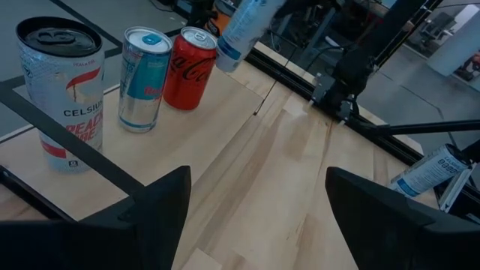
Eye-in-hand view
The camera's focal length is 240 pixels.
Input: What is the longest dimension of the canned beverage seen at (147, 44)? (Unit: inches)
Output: 5.5 inches
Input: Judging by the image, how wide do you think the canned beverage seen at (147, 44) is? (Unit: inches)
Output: 2.0 inches
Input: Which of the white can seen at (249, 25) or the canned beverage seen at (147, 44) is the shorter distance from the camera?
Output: the canned beverage
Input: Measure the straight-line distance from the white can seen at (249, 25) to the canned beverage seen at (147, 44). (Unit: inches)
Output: 6.8 inches
